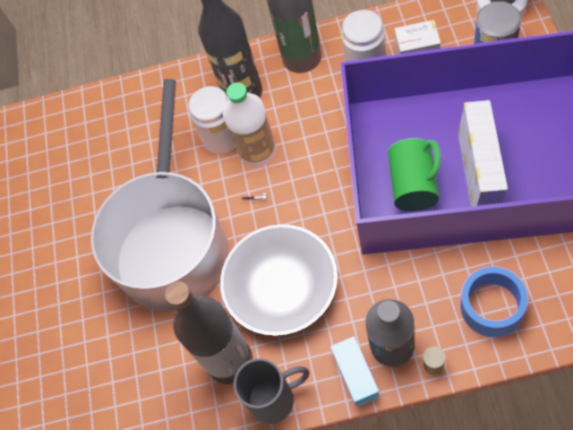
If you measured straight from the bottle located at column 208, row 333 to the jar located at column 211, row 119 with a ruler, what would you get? 0.42 meters
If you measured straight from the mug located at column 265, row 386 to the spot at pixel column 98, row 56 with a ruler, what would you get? 1.80 meters
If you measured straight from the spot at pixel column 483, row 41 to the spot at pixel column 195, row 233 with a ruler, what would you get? 0.59 meters
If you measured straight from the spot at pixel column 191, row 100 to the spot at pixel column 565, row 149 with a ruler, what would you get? 0.63 meters
